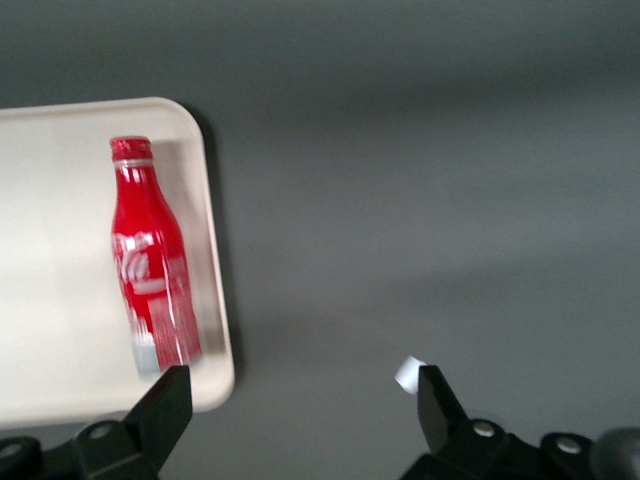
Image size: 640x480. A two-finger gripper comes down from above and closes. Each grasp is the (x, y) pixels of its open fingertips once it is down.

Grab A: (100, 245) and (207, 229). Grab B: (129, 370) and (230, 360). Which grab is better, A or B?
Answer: A

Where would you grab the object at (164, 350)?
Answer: [[109, 270], [213, 270]]

